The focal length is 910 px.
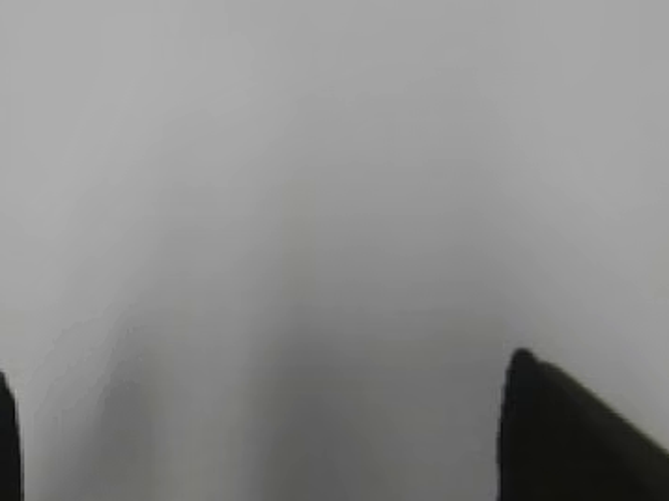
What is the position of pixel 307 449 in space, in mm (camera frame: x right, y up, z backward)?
(-5, -37, -171)

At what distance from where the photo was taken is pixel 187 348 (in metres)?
0.180

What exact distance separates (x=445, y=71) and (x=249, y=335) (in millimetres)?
82

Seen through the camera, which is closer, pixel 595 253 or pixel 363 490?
pixel 363 490

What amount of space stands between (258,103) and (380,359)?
0.069 metres

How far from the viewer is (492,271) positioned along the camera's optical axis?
19.2cm

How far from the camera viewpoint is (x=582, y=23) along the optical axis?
0.748 feet

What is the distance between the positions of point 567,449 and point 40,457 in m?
0.106

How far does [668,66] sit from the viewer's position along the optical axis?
222 mm

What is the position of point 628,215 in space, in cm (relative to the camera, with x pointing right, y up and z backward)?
(6.2, 0.7, -20.1)

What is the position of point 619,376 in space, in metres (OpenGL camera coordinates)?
(0.054, -0.024, -0.182)

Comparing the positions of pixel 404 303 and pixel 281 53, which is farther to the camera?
pixel 281 53

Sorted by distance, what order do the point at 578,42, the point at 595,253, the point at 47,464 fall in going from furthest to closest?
the point at 578,42 > the point at 595,253 > the point at 47,464

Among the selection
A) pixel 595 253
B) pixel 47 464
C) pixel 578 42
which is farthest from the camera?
pixel 578 42

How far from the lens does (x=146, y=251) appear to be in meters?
0.191

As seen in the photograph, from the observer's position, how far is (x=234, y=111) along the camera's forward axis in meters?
0.210

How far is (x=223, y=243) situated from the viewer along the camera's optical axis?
192 mm

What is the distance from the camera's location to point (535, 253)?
195 mm

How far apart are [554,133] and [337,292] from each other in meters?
0.064

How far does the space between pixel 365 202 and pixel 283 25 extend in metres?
0.055

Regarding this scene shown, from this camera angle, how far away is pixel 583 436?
10.0cm

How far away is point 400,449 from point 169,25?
4.64 inches

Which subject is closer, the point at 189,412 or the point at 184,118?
the point at 189,412
